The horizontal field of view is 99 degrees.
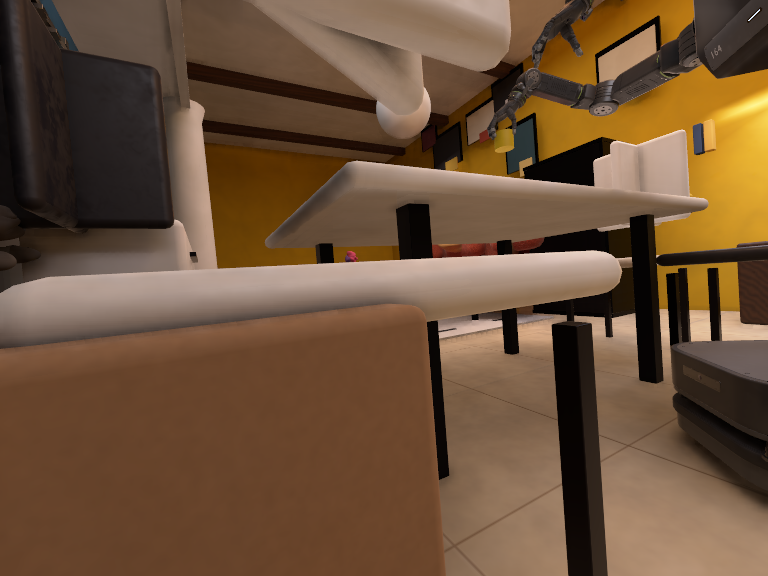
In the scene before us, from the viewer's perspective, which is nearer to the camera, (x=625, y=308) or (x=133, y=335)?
(x=133, y=335)

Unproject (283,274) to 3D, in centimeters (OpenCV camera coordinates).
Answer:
(-5.9, -0.8, 19.5)

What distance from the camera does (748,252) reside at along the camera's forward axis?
1112 millimetres

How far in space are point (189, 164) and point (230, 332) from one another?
2.865 meters

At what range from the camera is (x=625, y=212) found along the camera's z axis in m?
1.201

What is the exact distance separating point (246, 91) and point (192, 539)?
17.980 ft

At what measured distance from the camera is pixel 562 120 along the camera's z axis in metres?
3.914

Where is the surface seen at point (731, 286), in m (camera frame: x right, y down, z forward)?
(2.910, -0.013, 2.767)

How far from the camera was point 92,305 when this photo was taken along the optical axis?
14.9 cm

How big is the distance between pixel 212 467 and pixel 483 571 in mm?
618

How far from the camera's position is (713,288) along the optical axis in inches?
59.78

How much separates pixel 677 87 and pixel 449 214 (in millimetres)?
3540

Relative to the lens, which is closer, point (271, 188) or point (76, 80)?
point (76, 80)

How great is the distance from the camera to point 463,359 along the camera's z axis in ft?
6.270

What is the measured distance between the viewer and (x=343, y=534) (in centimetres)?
16.4

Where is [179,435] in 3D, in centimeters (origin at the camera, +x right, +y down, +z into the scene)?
(-8.2, 5.9, 13.2)

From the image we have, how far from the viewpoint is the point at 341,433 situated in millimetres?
164

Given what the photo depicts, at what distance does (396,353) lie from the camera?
18.0 cm

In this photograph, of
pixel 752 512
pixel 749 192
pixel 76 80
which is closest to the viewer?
pixel 752 512

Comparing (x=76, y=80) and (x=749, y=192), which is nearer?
(x=76, y=80)

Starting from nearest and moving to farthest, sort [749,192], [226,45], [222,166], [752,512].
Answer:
[752,512]
[749,192]
[226,45]
[222,166]

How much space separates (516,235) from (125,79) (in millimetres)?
1646

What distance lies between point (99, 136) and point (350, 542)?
1190 millimetres
